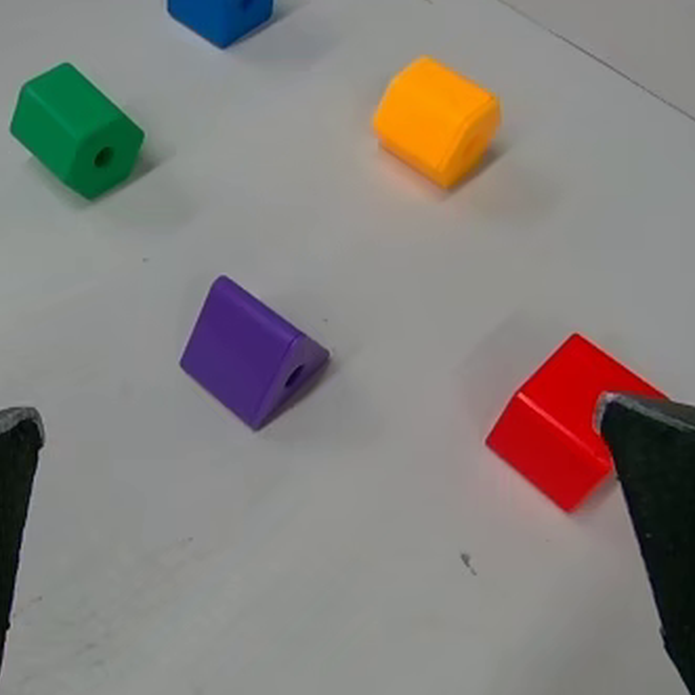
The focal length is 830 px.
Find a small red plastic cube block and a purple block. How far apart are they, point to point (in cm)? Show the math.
Small red plastic cube block: pixel (544, 435), depth ≈ 20.3 cm
Purple block: pixel (250, 357), depth ≈ 21.1 cm
Gap across the image ≈ 7.5 cm
Depth gap = 21.1 − 20.3 = 0.8 cm
Distance = √(gap across the image² + depth gap²) = √(7.5² + 0.8²) = 7.5 cm
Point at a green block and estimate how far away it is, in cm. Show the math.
Pixel: (78, 133)
Edge pixels: (24, 84), (126, 177)
Apparent span = √((126 − 24)² + (177 − 84)²) = 138 px
True span ≈ 4.1 cm
Depth = focal length × true span / apparent span = 830 × 4.1 / 138 = 24.7 cm
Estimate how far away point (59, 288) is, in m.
0.243
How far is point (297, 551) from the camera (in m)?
0.204
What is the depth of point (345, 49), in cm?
30.9
